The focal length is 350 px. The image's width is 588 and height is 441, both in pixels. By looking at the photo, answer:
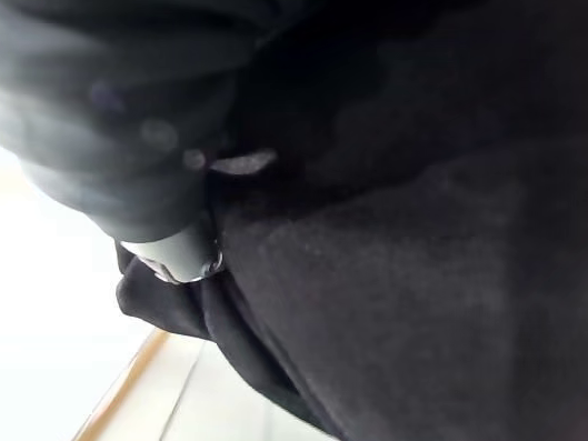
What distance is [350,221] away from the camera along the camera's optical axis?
2.91 inches

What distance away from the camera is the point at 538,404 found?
0.059 meters

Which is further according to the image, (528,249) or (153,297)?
(153,297)

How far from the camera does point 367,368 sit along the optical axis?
2.93 inches

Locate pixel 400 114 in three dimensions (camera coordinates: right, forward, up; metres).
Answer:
(0.021, 0.072, 0.021)

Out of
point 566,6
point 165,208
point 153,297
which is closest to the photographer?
point 566,6

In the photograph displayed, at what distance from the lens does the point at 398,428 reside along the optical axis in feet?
0.235

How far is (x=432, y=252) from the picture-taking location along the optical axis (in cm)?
6.6

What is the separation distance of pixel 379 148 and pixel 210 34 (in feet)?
0.126

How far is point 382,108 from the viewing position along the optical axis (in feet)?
0.243

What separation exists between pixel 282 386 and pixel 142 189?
0.246 ft

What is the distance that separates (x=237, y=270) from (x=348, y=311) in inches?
1.26

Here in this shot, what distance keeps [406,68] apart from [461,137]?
0.018m

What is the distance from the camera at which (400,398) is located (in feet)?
0.234

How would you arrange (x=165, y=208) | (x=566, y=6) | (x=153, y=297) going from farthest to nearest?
1. (x=153, y=297)
2. (x=165, y=208)
3. (x=566, y=6)

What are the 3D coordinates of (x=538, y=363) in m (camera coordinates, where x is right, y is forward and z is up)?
(0.042, 0.060, -0.025)

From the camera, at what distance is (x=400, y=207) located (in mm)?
70

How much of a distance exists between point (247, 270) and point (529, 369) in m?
0.061

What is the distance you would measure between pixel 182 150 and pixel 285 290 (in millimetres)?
39

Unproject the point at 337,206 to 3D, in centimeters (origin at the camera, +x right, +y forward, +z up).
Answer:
(0.9, 7.6, 0.3)

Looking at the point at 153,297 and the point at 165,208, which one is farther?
the point at 153,297

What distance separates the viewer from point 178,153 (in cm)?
6.8

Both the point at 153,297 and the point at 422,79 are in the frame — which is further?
the point at 153,297
